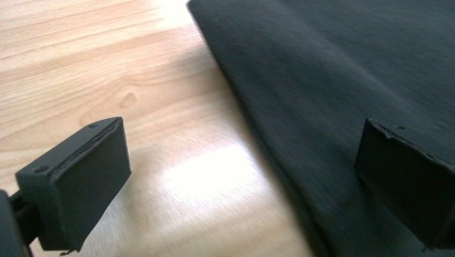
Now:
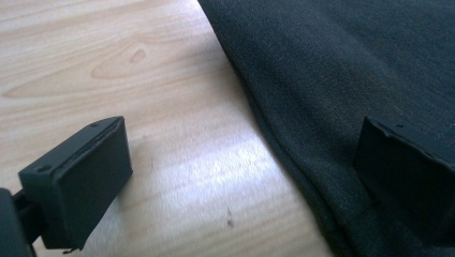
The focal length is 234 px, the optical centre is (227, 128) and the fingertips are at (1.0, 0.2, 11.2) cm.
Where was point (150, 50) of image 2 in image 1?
[141, 94]
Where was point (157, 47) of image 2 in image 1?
[147, 90]
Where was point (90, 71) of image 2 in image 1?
[78, 118]
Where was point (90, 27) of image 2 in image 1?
[77, 69]
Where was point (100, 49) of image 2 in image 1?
[88, 94]
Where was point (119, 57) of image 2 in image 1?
[108, 102]
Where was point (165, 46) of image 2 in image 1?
[156, 88]
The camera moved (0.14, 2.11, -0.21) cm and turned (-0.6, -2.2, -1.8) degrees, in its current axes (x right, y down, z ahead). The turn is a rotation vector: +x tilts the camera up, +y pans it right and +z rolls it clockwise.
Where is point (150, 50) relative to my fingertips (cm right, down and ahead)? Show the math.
Match in image 1: (141, 94)
Lens distortion: small
Without the rotation = (141, 94) rotated by (0.6, 2.2, 1.8) degrees = (152, 89)
Parallax in y = 89 - 50 = 39 px
Pixels from centre = 89 - 128 = -39 px
Depth = (focal length · move down - pixels from centre · move ahead) / parallax = (234 · 2.11 - (-39) · (-0.21)) / 39 = (493.74 - 8.19) / 39 = 485.55 / 39 = 12.5 cm
Right of the camera = (x - centre x) · depth / focal length = (150 - 227) · 12.5 / 234 = -4.1 cm
Down from the camera = (y - centre y) · depth / focal length = (50 - 128) · 12.5 / 234 = -4.2 cm
From the fingertips = (right, down, depth) - fingertips = (-4.1, -4.2, 12.5) - (1.0, 0.2, 11.2) = (-5.1, -4.4, 1.3) cm
Would the fingertips close on that exact spot? no
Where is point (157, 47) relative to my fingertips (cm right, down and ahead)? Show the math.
Match in image 1: (147, 90)
Lens distortion: small
Without the rotation = (147, 90) rotated by (0.6, 2.2, 1.8) degrees = (158, 86)
Parallax in y = 86 - 47 = 39 px
Pixels from centre = 86 - 128 = -42 px
Depth = (focal length · move down - pixels from centre · move ahead) / parallax = (234 · 2.11 - (-42) · (-0.21)) / 39 = (493.74 - 8.82) / 39 = 484.92 / 39 = 12.4 cm
Right of the camera = (x - centre x) · depth / focal length = (157 - 227) · 12.4 / 234 = -3.7 cm
Down from the camera = (y - centre y) · depth / focal length = (47 - 128) · 12.4 / 234 = -4.3 cm
From the fingertips = (right, down, depth) - fingertips = (-3.7, -4.3, 12.4) - (1.0, 0.2, 11.2) = (-4.7, -4.5, 1.2) cm
Would the fingertips close on that exact spot? no
